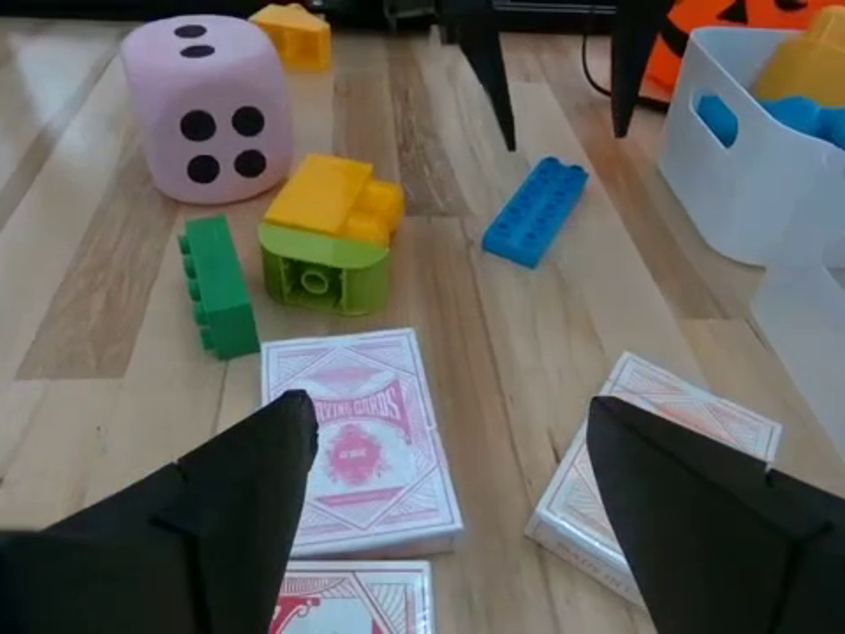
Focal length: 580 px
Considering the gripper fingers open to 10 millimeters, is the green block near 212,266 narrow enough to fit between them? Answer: no
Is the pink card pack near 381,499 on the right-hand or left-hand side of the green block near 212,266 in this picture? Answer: right
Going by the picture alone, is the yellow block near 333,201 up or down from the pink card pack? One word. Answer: up
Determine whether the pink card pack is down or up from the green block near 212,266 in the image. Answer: down
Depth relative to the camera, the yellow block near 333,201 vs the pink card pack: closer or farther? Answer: farther
